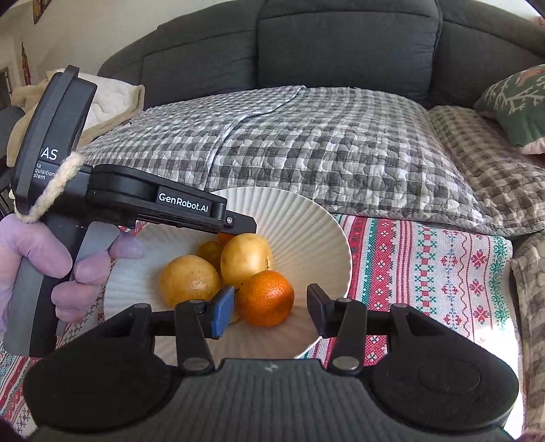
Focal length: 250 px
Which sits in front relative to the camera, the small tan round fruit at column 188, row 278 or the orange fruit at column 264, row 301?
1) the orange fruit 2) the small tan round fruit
1)
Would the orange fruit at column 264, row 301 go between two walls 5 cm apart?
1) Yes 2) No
1)
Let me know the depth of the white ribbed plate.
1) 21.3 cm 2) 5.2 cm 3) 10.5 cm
1)
